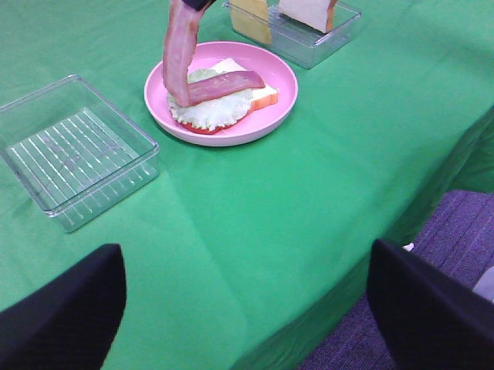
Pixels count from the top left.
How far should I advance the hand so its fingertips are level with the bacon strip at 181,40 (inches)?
13.4 in
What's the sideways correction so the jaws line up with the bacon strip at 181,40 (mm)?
Left 66 mm
